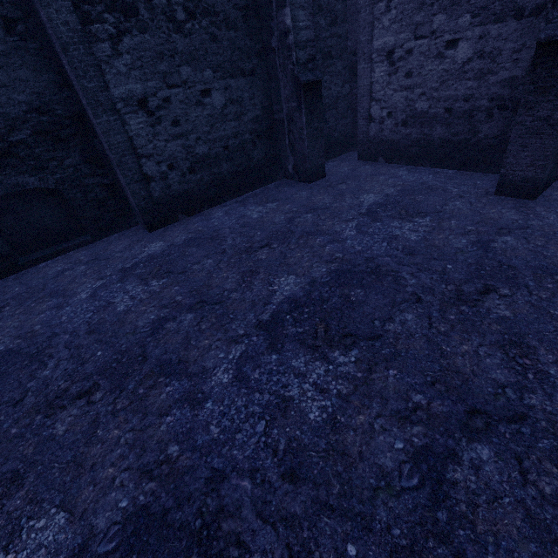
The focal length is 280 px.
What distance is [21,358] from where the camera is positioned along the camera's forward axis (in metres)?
3.67

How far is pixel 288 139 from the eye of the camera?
24.1ft

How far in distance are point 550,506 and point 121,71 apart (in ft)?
25.4

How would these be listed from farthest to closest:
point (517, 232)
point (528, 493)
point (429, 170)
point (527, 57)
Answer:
point (429, 170), point (527, 57), point (517, 232), point (528, 493)

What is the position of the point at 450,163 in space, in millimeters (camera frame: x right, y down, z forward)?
(4056, -2735, 6605)

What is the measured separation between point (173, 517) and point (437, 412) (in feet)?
7.12

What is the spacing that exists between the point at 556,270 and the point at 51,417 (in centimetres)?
594

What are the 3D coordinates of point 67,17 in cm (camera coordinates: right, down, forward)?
(-339, -420, 447)

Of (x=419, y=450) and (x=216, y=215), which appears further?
(x=216, y=215)

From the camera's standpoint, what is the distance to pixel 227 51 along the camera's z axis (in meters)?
6.06

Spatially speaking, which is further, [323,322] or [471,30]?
[471,30]

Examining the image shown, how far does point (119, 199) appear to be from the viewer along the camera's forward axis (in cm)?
657

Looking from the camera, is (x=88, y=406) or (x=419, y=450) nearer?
(x=419, y=450)

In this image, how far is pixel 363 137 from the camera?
8055mm

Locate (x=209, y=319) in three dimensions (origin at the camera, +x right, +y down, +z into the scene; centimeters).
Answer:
(-92, 54, 370)

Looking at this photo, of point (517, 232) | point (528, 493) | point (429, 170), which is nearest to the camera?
point (528, 493)

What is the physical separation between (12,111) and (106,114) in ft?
5.07

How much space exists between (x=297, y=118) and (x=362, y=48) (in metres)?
2.46

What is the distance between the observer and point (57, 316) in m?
4.32

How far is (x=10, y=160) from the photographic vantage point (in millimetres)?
5188

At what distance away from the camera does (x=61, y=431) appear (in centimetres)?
272

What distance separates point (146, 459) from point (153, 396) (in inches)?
24.6

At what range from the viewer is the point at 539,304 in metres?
3.02
